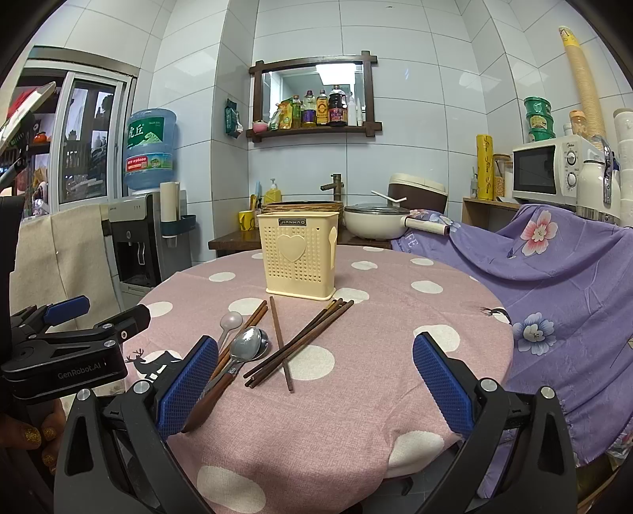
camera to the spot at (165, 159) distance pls I'd say 87.9cm.
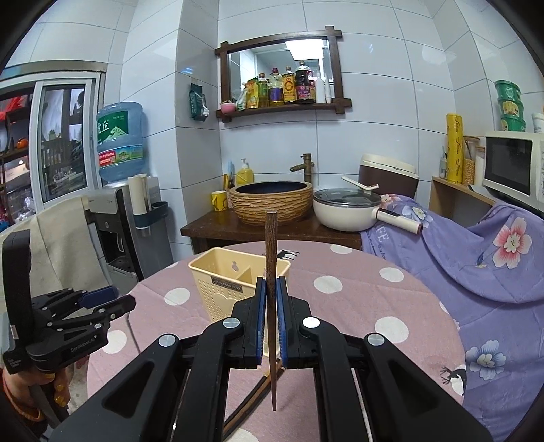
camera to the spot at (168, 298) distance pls I'd say 44.7cm.
